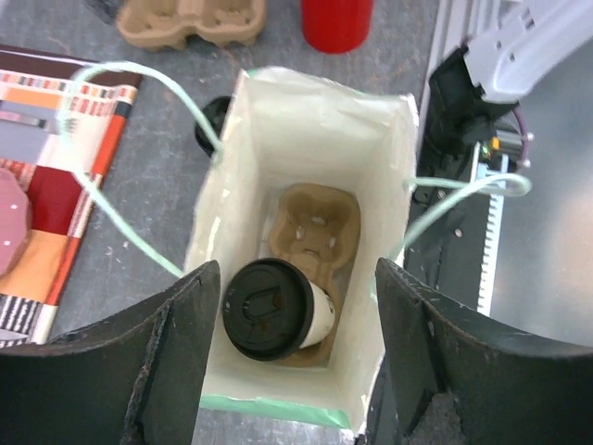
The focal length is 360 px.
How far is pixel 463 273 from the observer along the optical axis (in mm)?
460

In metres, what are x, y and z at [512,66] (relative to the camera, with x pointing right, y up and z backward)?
(0.187, 0.140, -0.318)

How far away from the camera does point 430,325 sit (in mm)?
89

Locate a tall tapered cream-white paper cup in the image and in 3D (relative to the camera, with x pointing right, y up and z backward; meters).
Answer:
(318,317), at (0.015, -0.084, -0.326)

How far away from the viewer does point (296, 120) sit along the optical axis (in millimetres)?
291

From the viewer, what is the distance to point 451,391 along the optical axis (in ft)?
0.249

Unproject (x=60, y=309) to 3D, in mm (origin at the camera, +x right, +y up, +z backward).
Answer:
(-320, -113, -478)

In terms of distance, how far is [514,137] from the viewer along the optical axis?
0.497 metres

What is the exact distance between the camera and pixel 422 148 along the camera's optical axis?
0.491 meters

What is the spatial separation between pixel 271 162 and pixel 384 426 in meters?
0.332

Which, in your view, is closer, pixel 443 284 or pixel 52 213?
pixel 443 284

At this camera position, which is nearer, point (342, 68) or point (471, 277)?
point (471, 277)

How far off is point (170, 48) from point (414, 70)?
378 mm

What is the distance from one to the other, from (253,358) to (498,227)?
1.183 ft

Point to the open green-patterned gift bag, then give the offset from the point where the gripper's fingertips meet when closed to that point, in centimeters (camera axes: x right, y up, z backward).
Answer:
[315,120], offset (1.3, 10.0, -13.8)

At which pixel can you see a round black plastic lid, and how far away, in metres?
(267, 308), 0.304 metres

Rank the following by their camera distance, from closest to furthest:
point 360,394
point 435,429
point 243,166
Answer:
point 435,429, point 360,394, point 243,166

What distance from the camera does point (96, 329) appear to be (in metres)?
0.083

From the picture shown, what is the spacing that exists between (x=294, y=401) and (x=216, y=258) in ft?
0.390

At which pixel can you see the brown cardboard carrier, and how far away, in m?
(315, 222), 0.476 m

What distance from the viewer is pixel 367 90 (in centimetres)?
53.2
